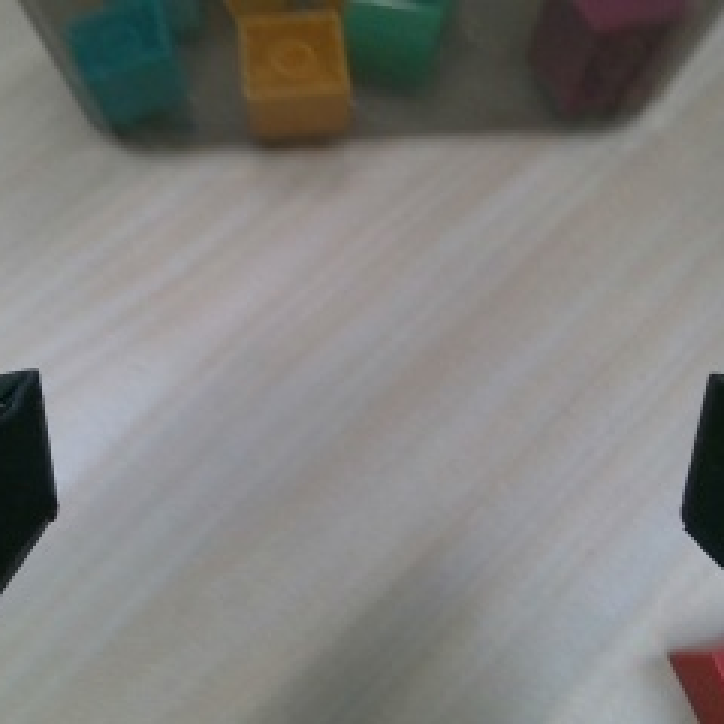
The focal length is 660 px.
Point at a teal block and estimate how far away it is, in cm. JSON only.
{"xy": [408, 46], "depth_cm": 18.2}
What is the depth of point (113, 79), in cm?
19.4
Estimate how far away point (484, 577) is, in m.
0.163
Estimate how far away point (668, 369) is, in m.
0.184
